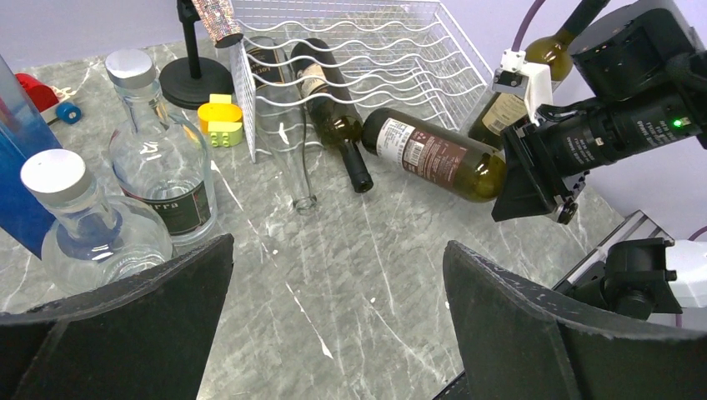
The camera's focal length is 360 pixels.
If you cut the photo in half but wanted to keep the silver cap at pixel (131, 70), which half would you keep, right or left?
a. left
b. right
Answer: a
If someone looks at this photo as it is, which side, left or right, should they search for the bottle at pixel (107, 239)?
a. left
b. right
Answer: a
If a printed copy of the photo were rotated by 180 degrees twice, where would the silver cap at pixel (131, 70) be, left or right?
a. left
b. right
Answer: a
